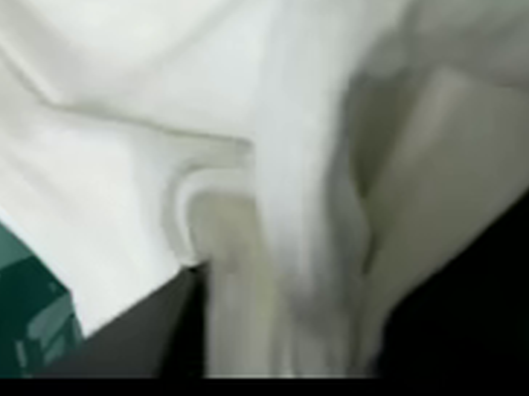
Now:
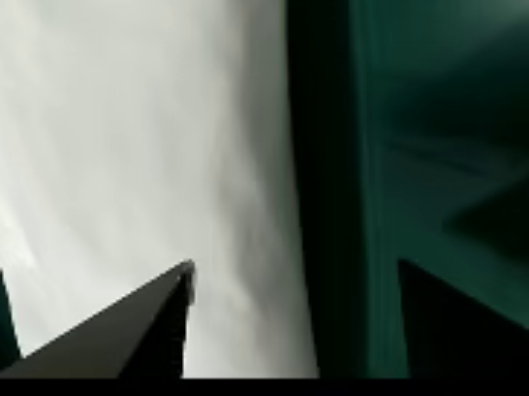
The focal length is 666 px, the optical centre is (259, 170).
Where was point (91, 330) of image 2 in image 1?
on the gripper
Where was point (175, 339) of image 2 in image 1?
on the gripper
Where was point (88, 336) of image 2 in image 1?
on the gripper
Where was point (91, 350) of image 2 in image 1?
on the gripper
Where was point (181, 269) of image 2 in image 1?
on the gripper
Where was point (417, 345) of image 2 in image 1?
on the gripper
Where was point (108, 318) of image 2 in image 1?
on the gripper
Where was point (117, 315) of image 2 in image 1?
on the gripper
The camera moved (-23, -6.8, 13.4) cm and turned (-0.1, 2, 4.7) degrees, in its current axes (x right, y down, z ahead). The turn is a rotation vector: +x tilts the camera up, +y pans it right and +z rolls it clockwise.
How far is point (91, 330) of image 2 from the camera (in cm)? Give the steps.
In image 1: it moves with the camera, so can't triangulate
Depth by eye ≈ 14.9 cm
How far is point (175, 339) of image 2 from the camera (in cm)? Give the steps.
In image 1: it moves with the camera, so can't triangulate
Depth by eye ≈ 18.0 cm
